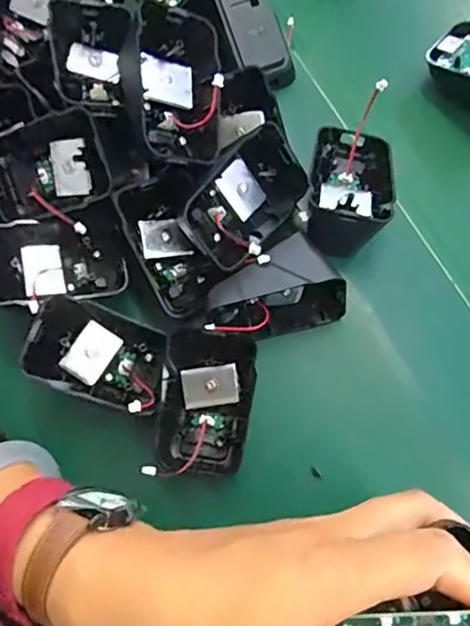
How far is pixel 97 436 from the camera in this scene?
325 mm

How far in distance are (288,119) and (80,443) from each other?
23.5 cm

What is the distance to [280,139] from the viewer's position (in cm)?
28.4

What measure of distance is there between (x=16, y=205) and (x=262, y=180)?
132 millimetres

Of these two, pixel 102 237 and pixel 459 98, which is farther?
pixel 459 98

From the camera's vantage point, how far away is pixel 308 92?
0.363m

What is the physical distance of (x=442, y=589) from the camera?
0.578ft

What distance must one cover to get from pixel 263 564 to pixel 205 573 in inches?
0.79

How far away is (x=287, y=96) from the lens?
356 millimetres

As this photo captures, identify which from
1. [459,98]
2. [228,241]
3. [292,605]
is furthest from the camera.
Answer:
[459,98]

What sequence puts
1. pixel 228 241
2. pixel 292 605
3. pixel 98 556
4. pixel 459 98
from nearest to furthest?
pixel 292 605 < pixel 98 556 < pixel 228 241 < pixel 459 98

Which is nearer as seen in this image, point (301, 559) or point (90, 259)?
point (301, 559)

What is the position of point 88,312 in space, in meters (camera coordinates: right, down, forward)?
(-0.073, 0.000, 0.286)

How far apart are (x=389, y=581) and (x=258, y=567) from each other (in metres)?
0.043

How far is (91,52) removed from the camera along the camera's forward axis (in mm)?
312

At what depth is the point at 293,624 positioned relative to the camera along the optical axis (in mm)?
170

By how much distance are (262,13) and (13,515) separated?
29.4 centimetres

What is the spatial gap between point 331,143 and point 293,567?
22.8cm

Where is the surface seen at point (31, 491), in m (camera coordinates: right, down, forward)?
(-0.080, 0.071, 0.222)

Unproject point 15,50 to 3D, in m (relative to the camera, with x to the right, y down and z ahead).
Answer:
(-0.126, -0.150, 0.338)

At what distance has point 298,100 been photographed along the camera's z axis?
36.0cm

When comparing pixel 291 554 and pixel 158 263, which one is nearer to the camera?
pixel 291 554

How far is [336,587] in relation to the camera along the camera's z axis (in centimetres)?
17.3
